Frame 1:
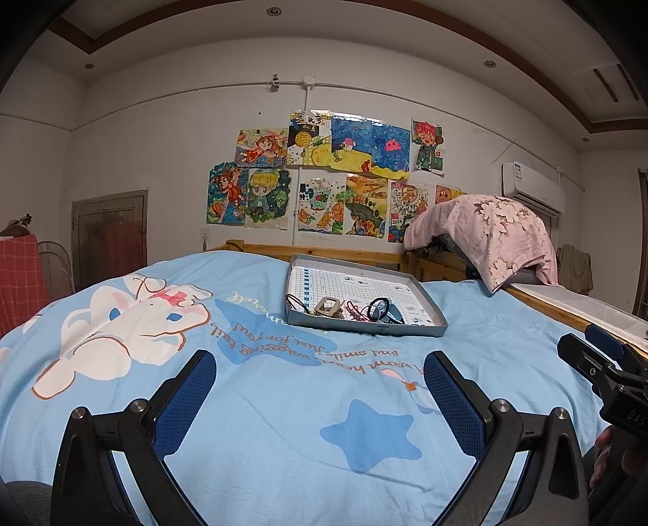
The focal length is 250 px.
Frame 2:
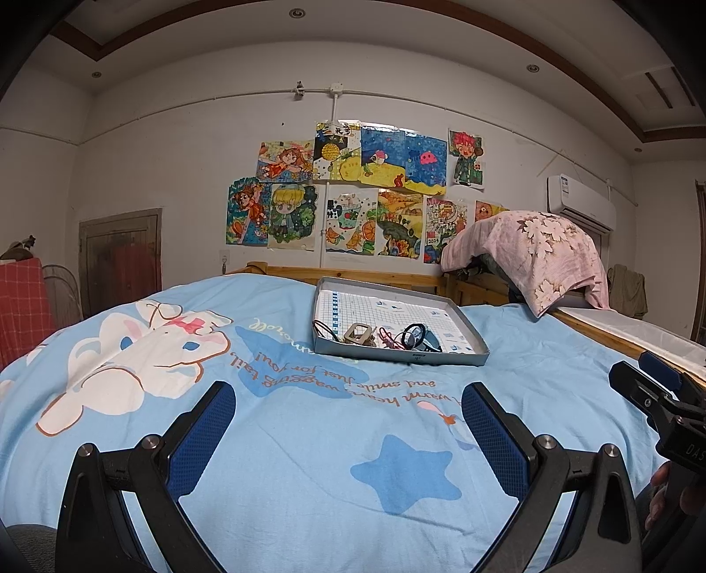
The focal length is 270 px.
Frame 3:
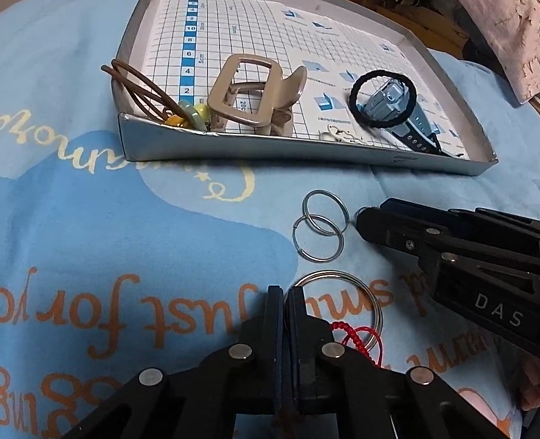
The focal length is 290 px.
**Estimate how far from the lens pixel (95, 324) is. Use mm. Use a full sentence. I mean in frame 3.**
The z-distance from the camera to pixel (95, 324) is 84 mm.

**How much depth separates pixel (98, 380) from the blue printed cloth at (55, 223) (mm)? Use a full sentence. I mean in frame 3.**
How much farther the blue printed cloth at (55, 223) is than pixel (98, 380) from the camera: 31 mm.

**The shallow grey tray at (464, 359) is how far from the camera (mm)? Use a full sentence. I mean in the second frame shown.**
The distance between the lens and the shallow grey tray at (464, 359) is 485 mm.

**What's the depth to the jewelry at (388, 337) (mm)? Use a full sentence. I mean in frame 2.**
The z-distance from the camera to the jewelry at (388, 337) is 537 mm.

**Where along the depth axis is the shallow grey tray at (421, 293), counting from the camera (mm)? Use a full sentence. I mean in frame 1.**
Relative to the camera, the shallow grey tray at (421, 293) sits at a depth of 638 mm.

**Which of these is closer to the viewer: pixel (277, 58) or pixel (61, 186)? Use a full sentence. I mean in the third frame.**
Between pixel (277, 58) and pixel (61, 186), the one closer to the camera is pixel (61, 186).

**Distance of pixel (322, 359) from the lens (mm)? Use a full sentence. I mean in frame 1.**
From where the picture was taken, pixel (322, 359) is about 344 mm away.

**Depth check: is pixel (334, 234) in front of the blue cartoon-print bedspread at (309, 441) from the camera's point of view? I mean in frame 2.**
no

